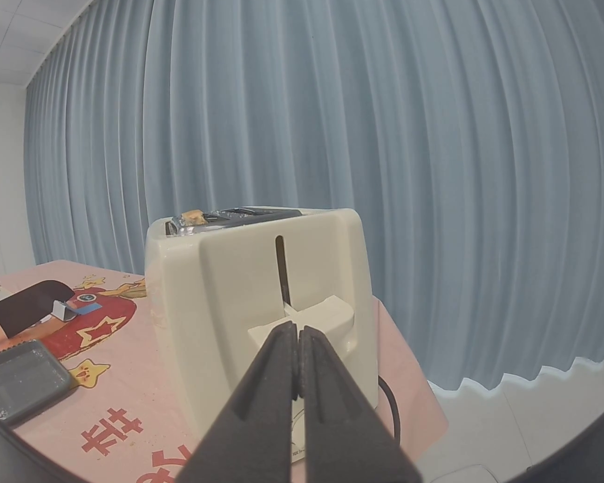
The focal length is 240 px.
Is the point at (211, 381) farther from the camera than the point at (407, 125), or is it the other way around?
The point at (407, 125).

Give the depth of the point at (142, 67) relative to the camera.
Around 994 millimeters.

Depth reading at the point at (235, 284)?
Around 104 millimeters.

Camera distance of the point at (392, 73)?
Around 718 millimeters.

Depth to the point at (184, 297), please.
Around 95 millimeters.

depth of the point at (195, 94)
Around 995 millimeters.

